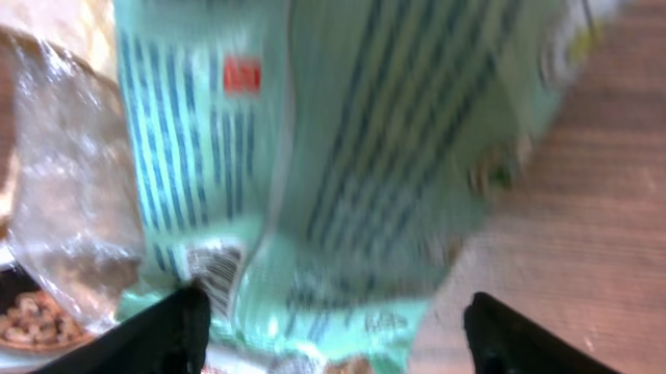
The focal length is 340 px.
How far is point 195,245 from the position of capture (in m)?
0.087

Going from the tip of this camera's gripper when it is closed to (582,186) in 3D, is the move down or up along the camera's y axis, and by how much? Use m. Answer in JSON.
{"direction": "up", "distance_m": 0.034}

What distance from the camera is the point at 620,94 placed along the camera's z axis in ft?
0.274

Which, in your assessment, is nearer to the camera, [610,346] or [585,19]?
[585,19]

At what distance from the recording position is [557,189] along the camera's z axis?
3.85 inches

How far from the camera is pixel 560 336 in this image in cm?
12.1

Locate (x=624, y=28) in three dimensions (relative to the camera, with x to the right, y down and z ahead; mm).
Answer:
(67, -37, 78)

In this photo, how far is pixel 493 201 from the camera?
10.3cm

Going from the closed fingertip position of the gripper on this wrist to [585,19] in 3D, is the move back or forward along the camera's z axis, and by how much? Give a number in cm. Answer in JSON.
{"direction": "back", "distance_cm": 1.7}

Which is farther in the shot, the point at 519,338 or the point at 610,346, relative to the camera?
the point at 610,346

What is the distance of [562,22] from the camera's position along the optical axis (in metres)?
0.077

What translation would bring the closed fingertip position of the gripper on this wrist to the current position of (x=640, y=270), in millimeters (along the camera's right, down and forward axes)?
(96, -8, 8)

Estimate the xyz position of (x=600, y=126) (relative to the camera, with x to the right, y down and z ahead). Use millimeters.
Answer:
(70, -16, 88)

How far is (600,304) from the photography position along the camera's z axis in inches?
4.41

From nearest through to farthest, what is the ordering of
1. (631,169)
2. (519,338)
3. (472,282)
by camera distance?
(519,338) → (631,169) → (472,282)

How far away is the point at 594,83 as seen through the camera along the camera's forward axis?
8.4 centimetres

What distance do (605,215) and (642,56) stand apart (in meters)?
0.044

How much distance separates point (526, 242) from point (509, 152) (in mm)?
34

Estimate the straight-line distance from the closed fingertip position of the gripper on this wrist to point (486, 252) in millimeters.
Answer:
55

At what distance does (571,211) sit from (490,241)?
0.024 metres

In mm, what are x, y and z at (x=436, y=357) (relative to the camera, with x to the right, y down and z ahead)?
(42, 70, 139)

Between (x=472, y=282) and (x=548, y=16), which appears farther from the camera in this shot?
(x=472, y=282)

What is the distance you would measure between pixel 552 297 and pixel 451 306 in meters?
0.034

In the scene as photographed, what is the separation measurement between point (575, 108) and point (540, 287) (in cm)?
6.1

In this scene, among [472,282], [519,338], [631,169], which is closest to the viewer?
[519,338]

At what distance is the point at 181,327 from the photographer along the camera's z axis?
0.084 metres
